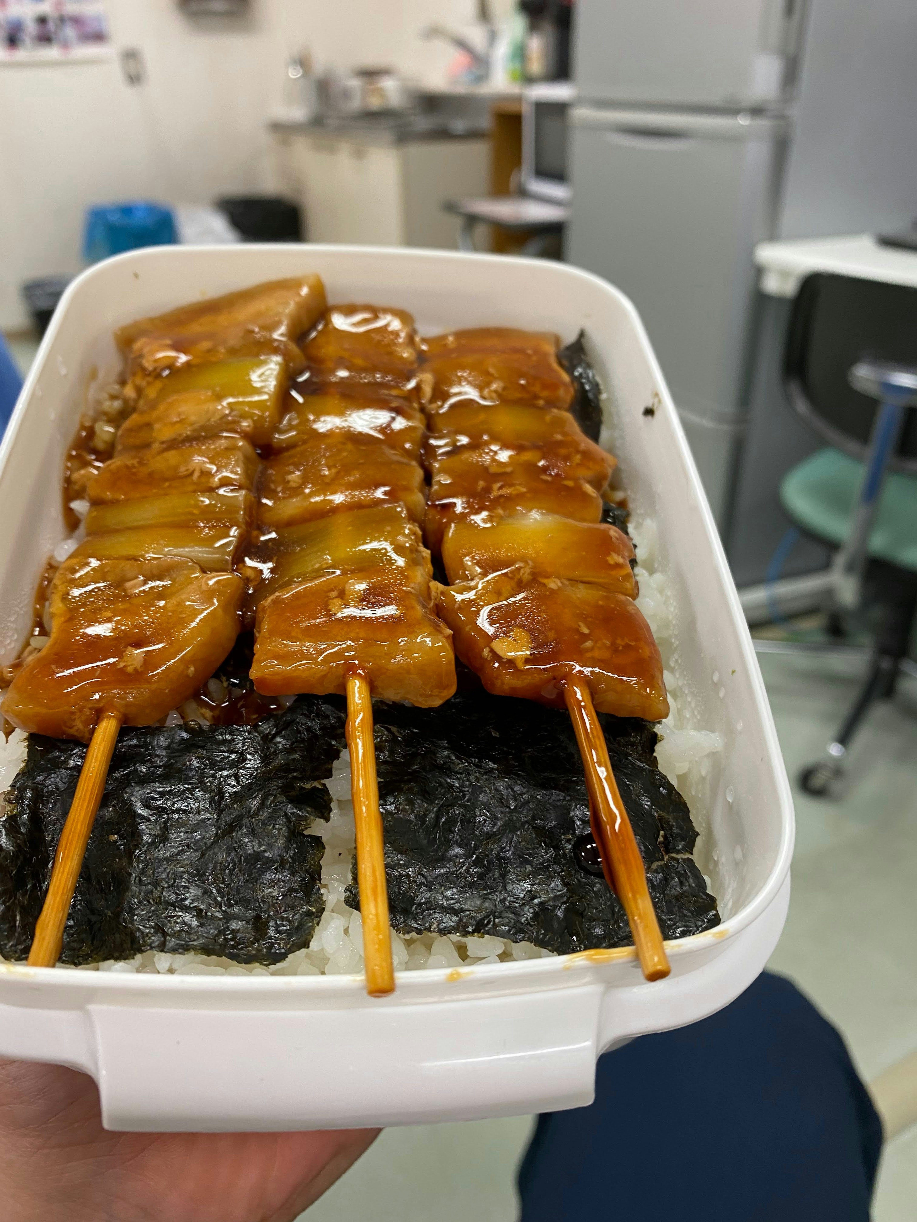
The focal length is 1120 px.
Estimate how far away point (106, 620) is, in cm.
19.5
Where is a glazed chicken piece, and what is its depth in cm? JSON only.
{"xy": [557, 640], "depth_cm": 19.0}
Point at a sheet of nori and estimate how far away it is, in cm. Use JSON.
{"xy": [523, 827], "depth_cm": 17.9}
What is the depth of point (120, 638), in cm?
19.1
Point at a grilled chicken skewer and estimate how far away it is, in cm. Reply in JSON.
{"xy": [351, 565], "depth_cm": 20.6}
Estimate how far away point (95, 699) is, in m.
0.183
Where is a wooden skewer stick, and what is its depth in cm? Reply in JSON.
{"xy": [369, 836], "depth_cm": 16.3}
